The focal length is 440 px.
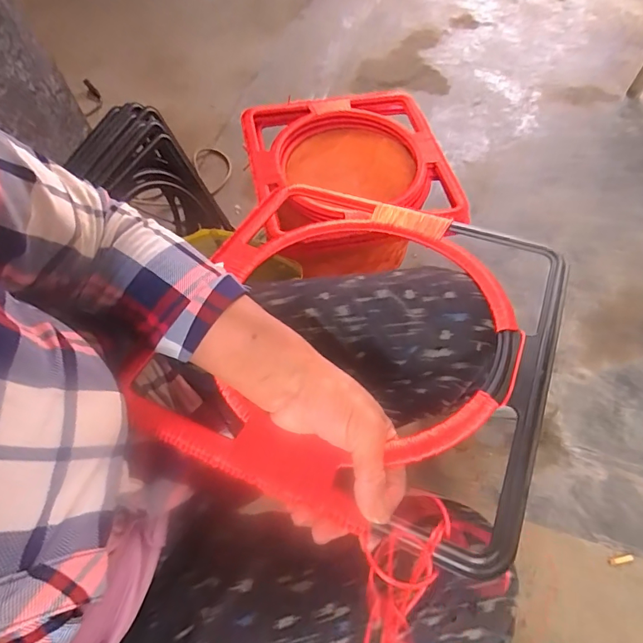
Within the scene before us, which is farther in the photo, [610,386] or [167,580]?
[610,386]

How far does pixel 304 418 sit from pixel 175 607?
0.528ft

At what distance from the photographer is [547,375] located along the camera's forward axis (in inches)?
13.64

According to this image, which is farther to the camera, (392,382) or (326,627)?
(392,382)

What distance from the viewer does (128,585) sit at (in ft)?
0.946

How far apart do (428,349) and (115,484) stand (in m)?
0.269

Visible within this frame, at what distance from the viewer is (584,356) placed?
88.8cm

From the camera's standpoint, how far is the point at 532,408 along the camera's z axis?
33.3cm

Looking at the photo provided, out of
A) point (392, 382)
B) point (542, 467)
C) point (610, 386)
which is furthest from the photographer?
point (610, 386)

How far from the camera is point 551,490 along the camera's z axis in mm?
736

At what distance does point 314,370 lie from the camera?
1.044ft

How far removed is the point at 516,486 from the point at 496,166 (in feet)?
3.507

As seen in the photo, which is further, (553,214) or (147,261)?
(553,214)

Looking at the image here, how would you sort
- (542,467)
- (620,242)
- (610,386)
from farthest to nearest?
1. (620,242)
2. (610,386)
3. (542,467)

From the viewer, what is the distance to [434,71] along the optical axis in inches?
54.77

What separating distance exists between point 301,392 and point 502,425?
2.014 feet

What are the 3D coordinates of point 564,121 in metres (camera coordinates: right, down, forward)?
(0.701, -0.578, 1.258)

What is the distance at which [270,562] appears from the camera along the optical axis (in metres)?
0.333

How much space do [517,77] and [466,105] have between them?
210mm

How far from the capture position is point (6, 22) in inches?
21.55

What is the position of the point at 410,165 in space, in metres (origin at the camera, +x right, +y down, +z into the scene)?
(0.159, -0.277, 0.777)

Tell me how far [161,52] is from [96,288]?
5.063 feet

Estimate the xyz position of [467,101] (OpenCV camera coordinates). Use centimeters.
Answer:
(44.7, -67.4, 133.3)
